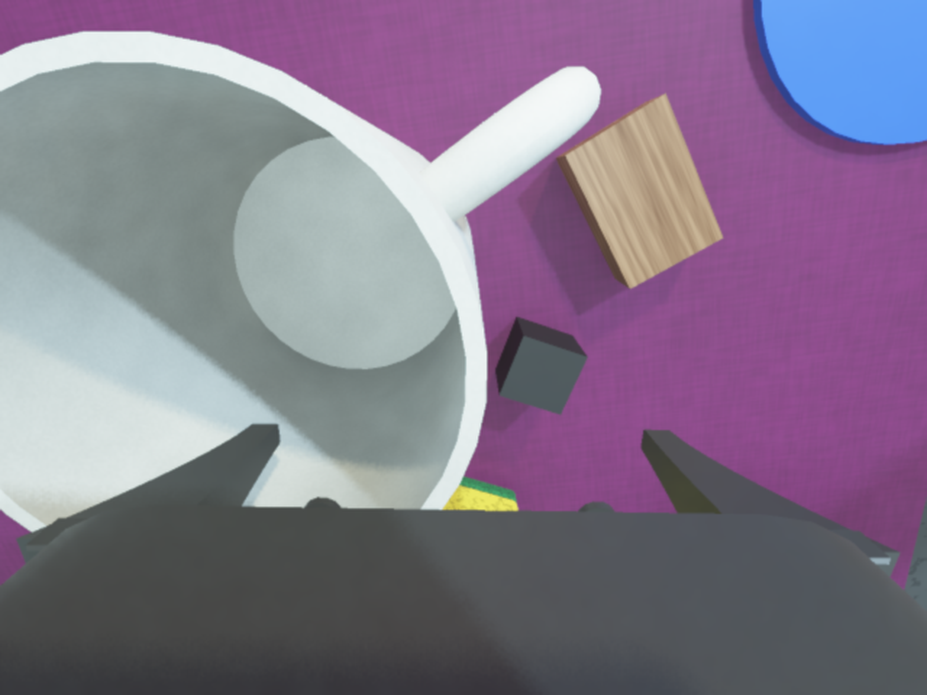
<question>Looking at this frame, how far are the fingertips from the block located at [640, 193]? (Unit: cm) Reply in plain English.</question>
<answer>The block located at [640, 193] is located 9.4cm from the end effector's fingertips.</answer>
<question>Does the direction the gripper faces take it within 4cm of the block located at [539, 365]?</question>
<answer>yes</answer>
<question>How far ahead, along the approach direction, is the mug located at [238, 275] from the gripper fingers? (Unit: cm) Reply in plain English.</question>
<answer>Depth-wise, along the approach, the mug located at [238, 275] lies in front of the fingers by 6.7cm.</answer>
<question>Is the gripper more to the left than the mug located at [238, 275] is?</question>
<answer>no</answer>
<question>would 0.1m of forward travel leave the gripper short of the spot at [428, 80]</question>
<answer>no</answer>
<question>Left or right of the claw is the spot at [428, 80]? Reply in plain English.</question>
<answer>The spot at [428, 80] lies to the gripper's left.</answer>
